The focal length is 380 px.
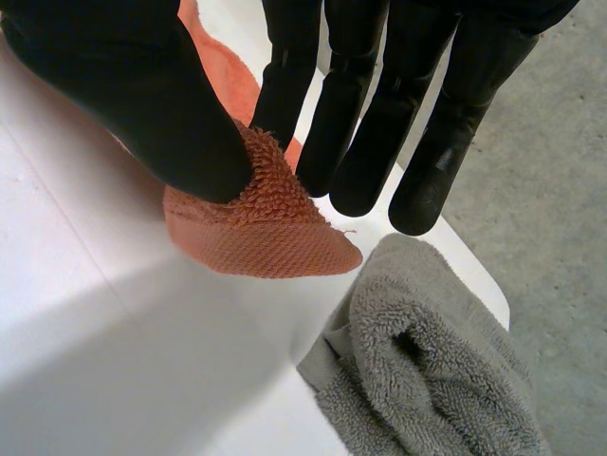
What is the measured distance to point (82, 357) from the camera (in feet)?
0.518

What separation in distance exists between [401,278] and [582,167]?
17.59 inches

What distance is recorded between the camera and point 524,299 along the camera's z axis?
1.968 ft

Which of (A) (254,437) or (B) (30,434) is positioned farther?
(A) (254,437)

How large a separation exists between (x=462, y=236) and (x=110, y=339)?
0.580 meters

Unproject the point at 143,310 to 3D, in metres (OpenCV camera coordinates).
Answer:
(-0.079, 0.043, 0.187)

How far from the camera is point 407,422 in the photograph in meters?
0.199

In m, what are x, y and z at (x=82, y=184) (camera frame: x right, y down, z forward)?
(-0.122, -0.022, 0.208)

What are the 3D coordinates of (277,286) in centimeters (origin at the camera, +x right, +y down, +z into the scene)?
(-1.6, 4.2, 25.9)

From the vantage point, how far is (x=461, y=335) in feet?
0.640

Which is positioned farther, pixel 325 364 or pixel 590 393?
pixel 590 393

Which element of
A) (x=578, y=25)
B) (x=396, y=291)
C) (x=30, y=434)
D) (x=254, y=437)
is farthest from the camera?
(x=578, y=25)

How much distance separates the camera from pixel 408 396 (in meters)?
0.199

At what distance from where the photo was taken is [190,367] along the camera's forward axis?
0.186 metres

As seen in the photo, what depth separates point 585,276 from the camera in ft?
1.805

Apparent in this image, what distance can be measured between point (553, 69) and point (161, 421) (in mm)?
613

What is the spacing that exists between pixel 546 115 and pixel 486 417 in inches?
19.18

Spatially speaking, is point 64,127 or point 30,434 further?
point 64,127

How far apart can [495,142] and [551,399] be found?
0.437 m

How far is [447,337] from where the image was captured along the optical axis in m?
0.190

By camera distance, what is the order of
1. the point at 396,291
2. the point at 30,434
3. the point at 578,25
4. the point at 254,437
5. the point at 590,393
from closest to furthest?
the point at 30,434 < the point at 254,437 < the point at 396,291 < the point at 578,25 < the point at 590,393

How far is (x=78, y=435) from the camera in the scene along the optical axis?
0.142m

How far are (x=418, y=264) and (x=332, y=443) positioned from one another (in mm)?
143
